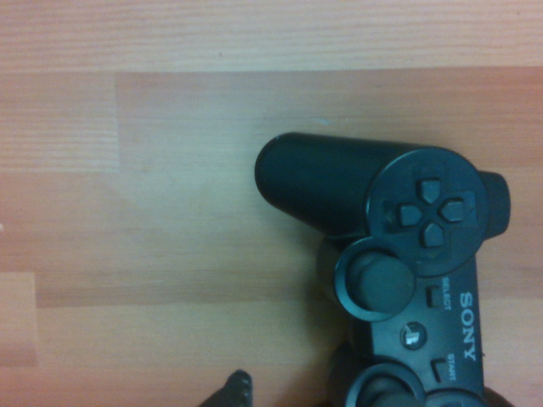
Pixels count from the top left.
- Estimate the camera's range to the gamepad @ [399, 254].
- From the lens, the gamepad @ [399, 254] is about 17.2 centimetres away.
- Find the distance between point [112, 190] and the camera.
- The distance between the lens and point [112, 190] is 22.0 centimetres.
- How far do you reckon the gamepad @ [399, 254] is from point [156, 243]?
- The Euclidean distance from the gamepad @ [399, 254] to point [156, 243] measures 10.4 centimetres.
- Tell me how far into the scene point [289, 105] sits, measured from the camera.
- The range from the camera to point [289, 105] is 21.8 centimetres.
